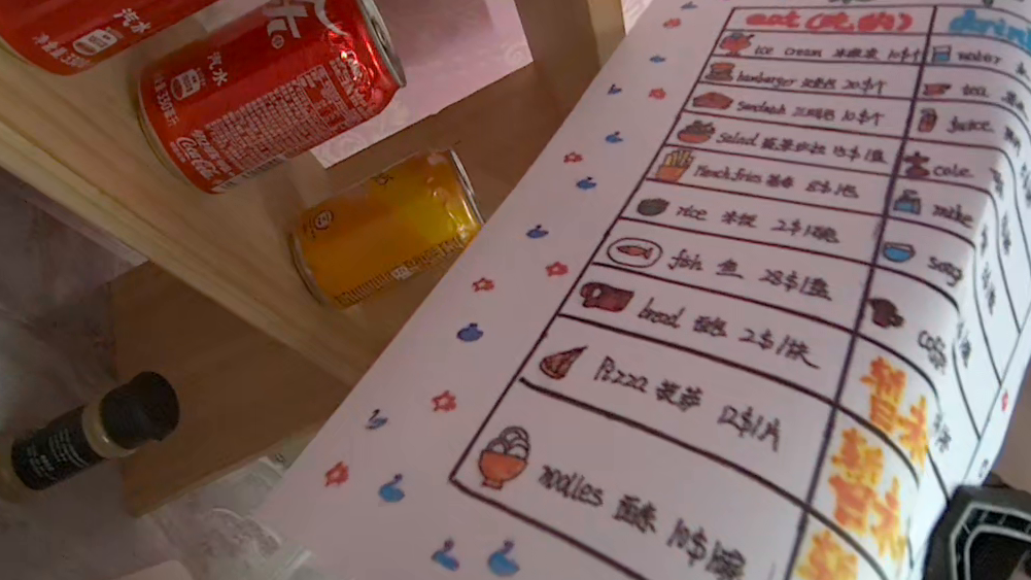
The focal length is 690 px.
Edge to edge, the orange can at (380, 231) spans 61 mm.
The menu at (641, 463) sits 154 mm from the camera.
Of the small black-capped bottle at (126, 420) and the red can at (298, 72), the one sitting further away is the small black-capped bottle.
Based on the photo, the length of the red can at (298, 72) is estimated at 116 mm.
Measured point to point, the menu at (641, 463) and the red can at (298, 72) are 229 mm apart.
The small black-capped bottle at (126, 420) and the orange can at (380, 231) sit about 186 mm from each other.
